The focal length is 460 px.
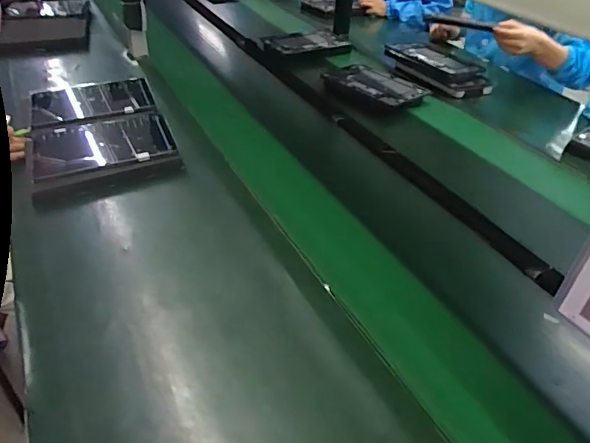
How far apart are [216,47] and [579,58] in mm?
1140

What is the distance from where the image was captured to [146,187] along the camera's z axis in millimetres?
814

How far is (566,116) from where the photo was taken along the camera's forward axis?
56.69 inches

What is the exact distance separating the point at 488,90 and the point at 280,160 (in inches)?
31.07

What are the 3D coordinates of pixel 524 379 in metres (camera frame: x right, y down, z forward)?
(0.295, 0.203, 0.595)

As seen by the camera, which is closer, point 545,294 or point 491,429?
point 491,429

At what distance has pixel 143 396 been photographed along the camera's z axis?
0.520 m

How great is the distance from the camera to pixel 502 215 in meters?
0.994

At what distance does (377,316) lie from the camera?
67.2cm

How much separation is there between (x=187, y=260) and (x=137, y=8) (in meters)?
0.737

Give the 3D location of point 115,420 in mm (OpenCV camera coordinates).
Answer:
(-192, 213, 494)

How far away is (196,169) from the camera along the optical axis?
90.2 cm

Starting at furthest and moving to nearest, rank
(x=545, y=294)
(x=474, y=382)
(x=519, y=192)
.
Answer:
1. (x=519, y=192)
2. (x=545, y=294)
3. (x=474, y=382)

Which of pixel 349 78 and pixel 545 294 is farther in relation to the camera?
pixel 349 78

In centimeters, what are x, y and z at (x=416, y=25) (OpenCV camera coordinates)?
(52.0, -84.2, 198.4)

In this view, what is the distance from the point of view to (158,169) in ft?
2.725

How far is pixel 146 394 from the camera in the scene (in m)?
0.523

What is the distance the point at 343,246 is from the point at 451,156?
18.87 inches

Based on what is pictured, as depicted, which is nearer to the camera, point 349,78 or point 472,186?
point 472,186

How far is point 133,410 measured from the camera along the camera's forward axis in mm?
506

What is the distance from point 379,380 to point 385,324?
4.64 inches

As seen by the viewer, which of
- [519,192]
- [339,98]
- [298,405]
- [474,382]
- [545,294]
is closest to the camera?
[298,405]

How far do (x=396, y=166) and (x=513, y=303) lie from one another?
0.417 metres
